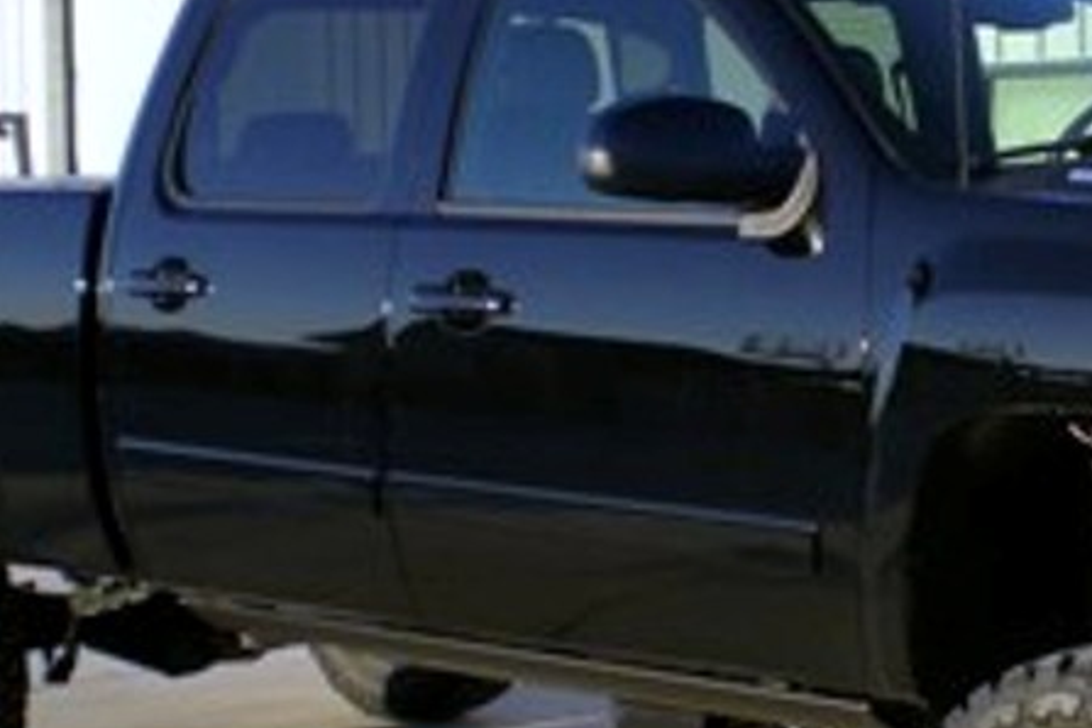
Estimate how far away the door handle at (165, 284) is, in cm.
589.7
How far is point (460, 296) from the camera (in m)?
5.255
